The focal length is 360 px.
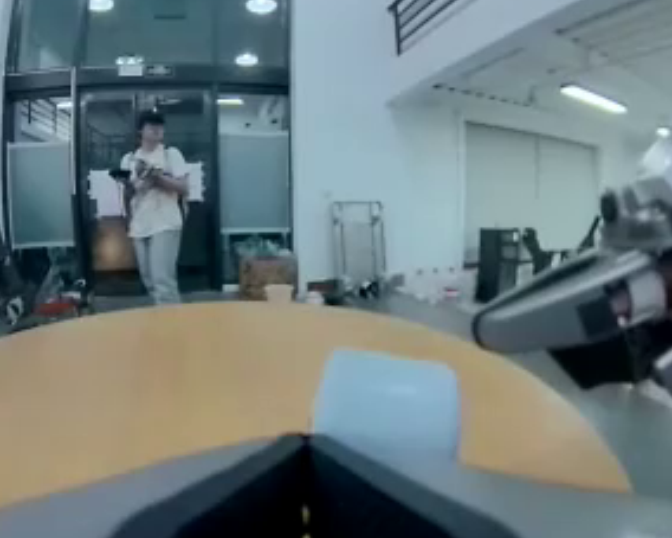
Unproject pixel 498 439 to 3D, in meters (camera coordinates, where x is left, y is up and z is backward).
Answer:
(-0.166, -0.170, -0.331)

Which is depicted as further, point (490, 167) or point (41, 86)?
point (490, 167)

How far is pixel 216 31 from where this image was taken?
3.332 metres

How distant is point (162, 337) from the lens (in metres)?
0.578

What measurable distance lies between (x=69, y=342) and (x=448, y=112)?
4.465 meters

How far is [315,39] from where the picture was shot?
343.0 centimetres

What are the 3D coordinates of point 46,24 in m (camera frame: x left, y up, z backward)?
(3.152, 2.764, -2.693)

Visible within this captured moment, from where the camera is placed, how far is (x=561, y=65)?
2771 mm

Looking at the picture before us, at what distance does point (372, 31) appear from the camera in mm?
3591

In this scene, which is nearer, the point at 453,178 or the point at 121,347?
the point at 121,347

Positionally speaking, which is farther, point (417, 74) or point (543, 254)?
point (543, 254)

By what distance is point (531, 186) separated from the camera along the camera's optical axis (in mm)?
4586

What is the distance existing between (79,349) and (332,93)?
3.742 m

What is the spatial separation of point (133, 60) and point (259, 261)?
262.9cm

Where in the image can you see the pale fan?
(384, 401)

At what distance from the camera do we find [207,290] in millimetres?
3769

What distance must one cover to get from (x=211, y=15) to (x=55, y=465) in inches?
173.69

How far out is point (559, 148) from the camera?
4643 mm
